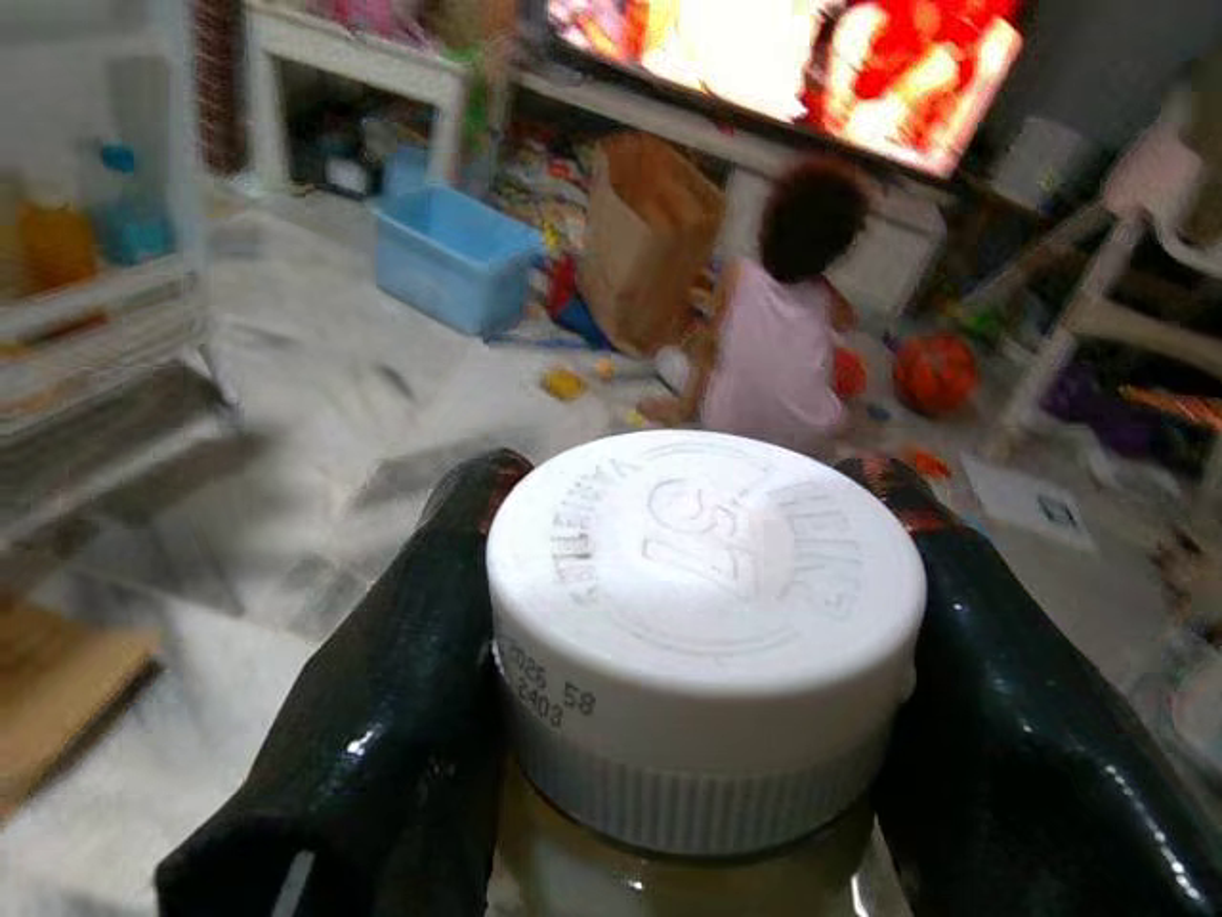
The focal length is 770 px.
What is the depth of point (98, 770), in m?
0.786
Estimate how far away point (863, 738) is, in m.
0.061
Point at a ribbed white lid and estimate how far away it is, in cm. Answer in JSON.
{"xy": [705, 612], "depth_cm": 6.0}
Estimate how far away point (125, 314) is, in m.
0.850
